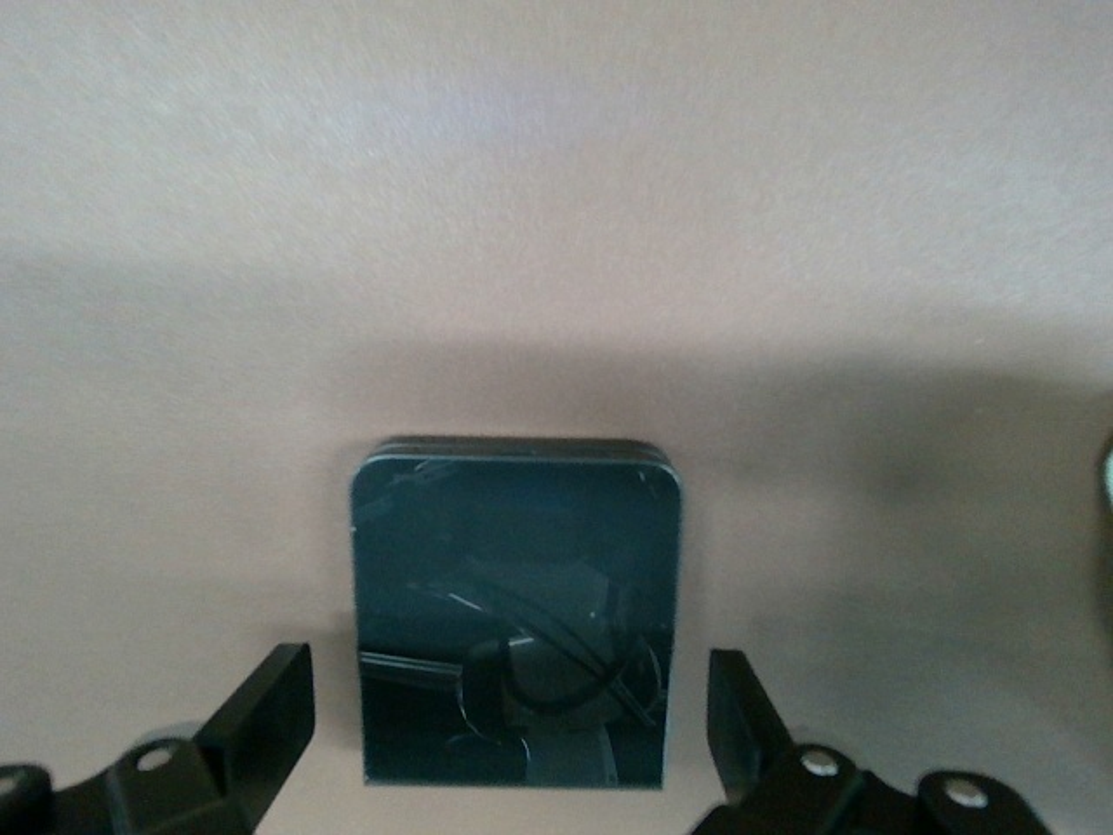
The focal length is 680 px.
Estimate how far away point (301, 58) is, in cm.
14.1
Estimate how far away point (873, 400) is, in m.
0.158
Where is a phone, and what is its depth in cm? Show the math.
Position in the image: (513, 611)
Opposite edges: (511, 785), (516, 440)
Size in pixels = √((516 - 511)² + (785 - 440)²) = 345 px
Physical size ≈ 8.3 cm
Distance from the camera = focal length × physical size / size in pixels = 680 × 8.3 / 345 = 16.4 cm
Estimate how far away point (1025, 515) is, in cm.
16.4
